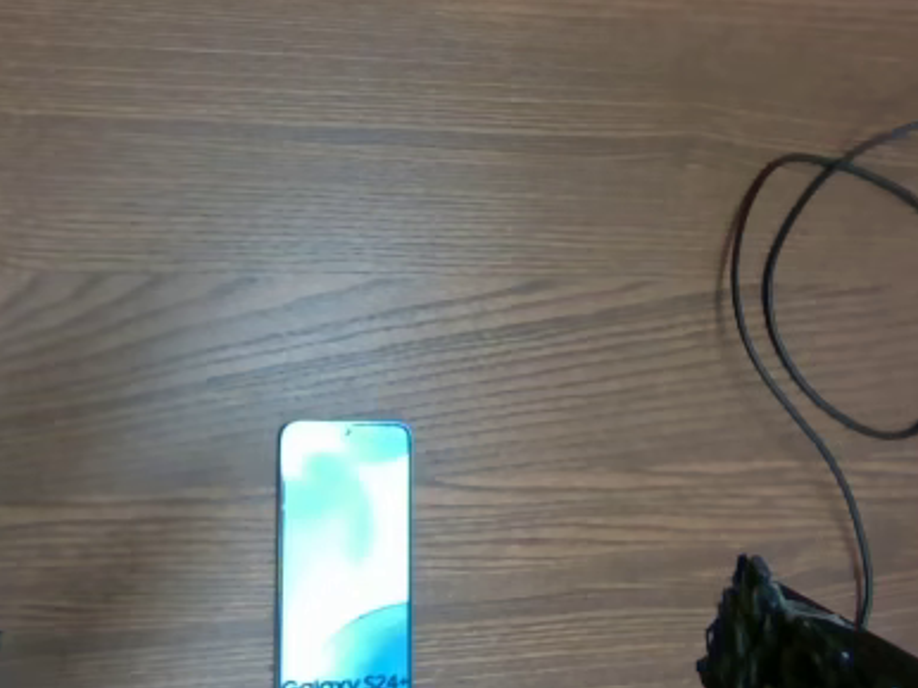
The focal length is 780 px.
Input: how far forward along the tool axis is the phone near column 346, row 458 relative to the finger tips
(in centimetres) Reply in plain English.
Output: Projected onto the approach axis, the distance from the fingertips to the phone near column 346, row 458 comes to 29.4cm.
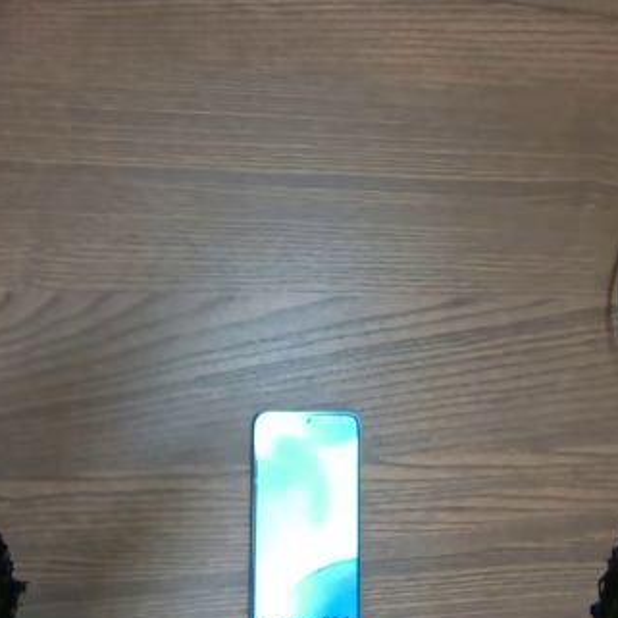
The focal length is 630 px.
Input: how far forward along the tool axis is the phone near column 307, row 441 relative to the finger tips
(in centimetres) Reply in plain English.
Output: Projected onto the approach axis, the distance from the fingertips to the phone near column 307, row 441 comes to 29.4cm.
